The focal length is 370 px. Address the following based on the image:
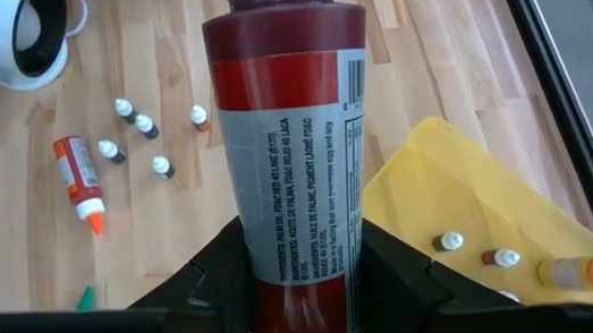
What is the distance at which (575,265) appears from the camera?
381mm

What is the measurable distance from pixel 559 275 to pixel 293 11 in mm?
454

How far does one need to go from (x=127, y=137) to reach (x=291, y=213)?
0.430m

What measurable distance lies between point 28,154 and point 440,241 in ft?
1.640

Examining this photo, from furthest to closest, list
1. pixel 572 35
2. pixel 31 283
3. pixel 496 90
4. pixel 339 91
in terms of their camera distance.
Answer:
pixel 572 35, pixel 496 90, pixel 31 283, pixel 339 91

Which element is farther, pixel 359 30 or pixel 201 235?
pixel 201 235

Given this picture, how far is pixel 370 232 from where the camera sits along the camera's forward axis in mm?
93

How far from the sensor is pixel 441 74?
19.65 inches

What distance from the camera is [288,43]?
6.5cm

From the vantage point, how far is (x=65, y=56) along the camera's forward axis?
0.466 m

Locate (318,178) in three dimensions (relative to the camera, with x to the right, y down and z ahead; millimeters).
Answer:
(4, 2, 72)

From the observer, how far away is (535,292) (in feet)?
1.387

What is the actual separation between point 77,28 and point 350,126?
54.0 centimetres

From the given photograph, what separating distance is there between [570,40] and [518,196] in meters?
1.558

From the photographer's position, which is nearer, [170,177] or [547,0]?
[170,177]

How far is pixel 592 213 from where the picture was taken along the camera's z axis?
1.493 ft

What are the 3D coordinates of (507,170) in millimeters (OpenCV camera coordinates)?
(216, 4, 393)

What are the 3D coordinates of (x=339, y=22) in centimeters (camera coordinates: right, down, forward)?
(0.8, -2.6, 6.8)

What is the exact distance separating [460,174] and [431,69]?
14.6 cm

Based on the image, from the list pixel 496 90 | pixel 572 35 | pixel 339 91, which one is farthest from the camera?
pixel 572 35

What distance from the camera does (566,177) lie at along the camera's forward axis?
1.532 feet

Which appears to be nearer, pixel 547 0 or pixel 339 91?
pixel 339 91

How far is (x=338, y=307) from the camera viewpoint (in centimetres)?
8.4
